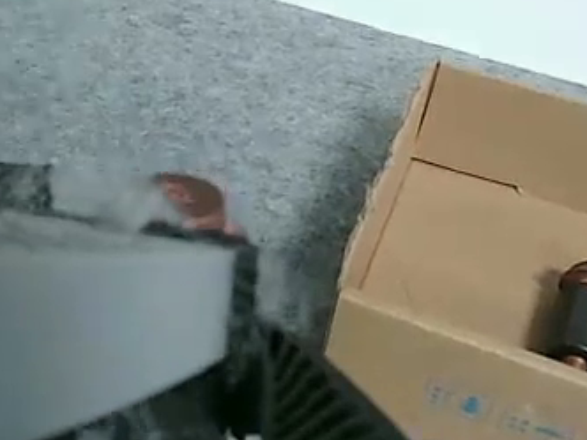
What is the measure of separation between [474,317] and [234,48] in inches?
8.13

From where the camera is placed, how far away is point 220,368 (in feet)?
0.358

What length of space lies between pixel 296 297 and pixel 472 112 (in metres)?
0.119

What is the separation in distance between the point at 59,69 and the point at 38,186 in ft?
0.995

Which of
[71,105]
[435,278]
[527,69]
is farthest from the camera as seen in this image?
[527,69]

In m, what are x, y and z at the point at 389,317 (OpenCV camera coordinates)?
(0.027, 0.027, 0.231)

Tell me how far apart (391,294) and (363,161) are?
0.083 metres

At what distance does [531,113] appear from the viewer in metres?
0.340

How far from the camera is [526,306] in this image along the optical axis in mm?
307

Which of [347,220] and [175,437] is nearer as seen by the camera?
[175,437]

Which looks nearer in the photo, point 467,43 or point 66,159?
point 66,159

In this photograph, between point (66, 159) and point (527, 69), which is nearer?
point (66, 159)

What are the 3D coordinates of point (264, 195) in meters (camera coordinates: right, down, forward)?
(-0.012, -0.010, 0.336)

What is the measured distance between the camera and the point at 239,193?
0.334 m

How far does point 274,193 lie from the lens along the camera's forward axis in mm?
338

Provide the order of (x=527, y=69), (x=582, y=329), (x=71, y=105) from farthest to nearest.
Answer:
1. (x=527, y=69)
2. (x=71, y=105)
3. (x=582, y=329)

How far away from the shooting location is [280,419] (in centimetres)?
10.3

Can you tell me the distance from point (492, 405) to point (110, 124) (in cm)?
20.7

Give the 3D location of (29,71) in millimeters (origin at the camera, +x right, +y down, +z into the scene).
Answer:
(-131, -74, 382)

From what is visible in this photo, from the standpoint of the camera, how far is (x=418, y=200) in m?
0.347

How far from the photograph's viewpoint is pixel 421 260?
31.8 centimetres

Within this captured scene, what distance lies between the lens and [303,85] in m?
0.409

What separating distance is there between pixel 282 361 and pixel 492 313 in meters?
0.203
